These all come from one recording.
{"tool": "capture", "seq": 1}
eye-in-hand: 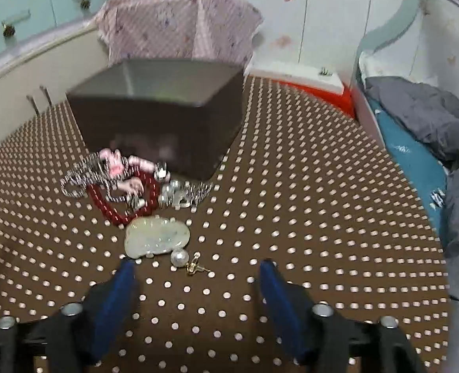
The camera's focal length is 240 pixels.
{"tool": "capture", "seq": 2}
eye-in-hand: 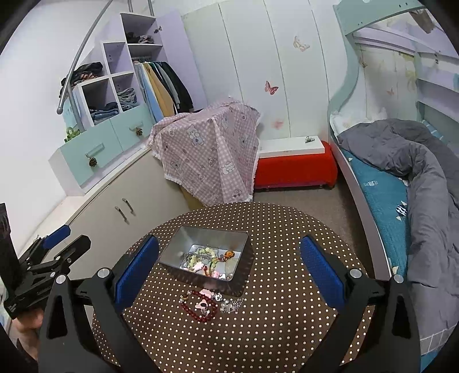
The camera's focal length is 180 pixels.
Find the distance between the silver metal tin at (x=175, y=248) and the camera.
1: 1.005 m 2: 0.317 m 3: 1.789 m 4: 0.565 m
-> 2
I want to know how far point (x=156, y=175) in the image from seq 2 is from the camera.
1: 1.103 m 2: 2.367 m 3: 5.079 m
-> 1
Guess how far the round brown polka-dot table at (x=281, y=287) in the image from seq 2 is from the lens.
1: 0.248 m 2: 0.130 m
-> 1
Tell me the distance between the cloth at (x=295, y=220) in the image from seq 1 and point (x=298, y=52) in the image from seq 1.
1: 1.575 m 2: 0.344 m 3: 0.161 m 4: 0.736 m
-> 1
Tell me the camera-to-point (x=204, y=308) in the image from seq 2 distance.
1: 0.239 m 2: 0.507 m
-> 1
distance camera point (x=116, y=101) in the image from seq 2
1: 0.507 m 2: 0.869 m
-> 2
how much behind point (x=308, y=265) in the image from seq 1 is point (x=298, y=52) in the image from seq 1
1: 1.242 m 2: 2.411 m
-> 1
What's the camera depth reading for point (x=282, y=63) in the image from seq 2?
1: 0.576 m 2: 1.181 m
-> 2
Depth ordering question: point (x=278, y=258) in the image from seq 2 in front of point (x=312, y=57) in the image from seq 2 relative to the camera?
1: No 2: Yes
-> 2
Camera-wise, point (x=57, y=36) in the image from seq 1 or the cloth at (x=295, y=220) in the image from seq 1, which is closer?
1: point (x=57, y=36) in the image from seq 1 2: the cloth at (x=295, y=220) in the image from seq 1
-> 2
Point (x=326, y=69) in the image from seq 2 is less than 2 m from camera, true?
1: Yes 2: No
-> 1
